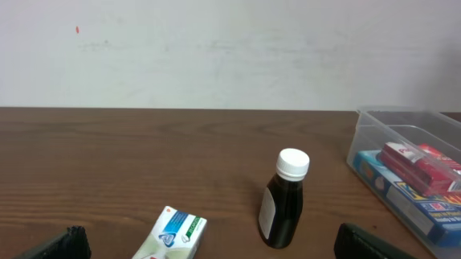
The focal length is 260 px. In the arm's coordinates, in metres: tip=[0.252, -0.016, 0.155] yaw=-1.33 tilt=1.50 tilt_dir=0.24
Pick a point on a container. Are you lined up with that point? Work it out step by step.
Container: at (410, 175)
Going straight down, the gripper lands: below the picture
Error right in the picture ~ 0.267 m
Error up in the picture ~ 0.202 m
Picture right, in the arm's axes = (cos(yaw), sin(yaw)) = (cos(-1.33), sin(-1.33)) = (0.238, -0.971)
Picture up, in the arm's axes = (-sin(yaw), cos(yaw)) = (0.971, 0.238)
Move = error right * picture right + error up * picture up = 0.267 * (0.238, -0.971) + 0.202 * (0.971, 0.238) = (0.260, -0.211) m
Goal = tip + move = (0.252, -0.016) + (0.260, -0.211) = (0.512, -0.227) m
Length of the move = sqrt(0.260**2 + (-0.211)**2) = 0.335 m
Lined up (within 0.02 m)? 0.335 >= 0.02, so no
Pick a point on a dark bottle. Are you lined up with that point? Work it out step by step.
Dark bottle: at (281, 205)
Going straight down, the gripper lands: below the picture
Error right in the picture ~ 0.083 m
Error up in the picture ~ 0.134 m
Picture right, in the arm's axes = (cos(yaw), sin(yaw)) = (cos(-1.33), sin(-1.33)) = (0.238, -0.971)
Picture up, in the arm's axes = (-sin(yaw), cos(yaw)) = (0.971, 0.238)
Move = error right * picture right + error up * picture up = 0.083 * (0.238, -0.971) + 0.134 * (0.971, 0.238) = (0.150, -0.049) m
Goal = tip + move = (0.252, -0.016) + (0.150, -0.049) = (0.402, -0.065) m
Length of the move = sqrt(0.150**2 + (-0.049)**2) = 0.158 m
Lined up (within 0.02 m)? 0.158 >= 0.02, so no
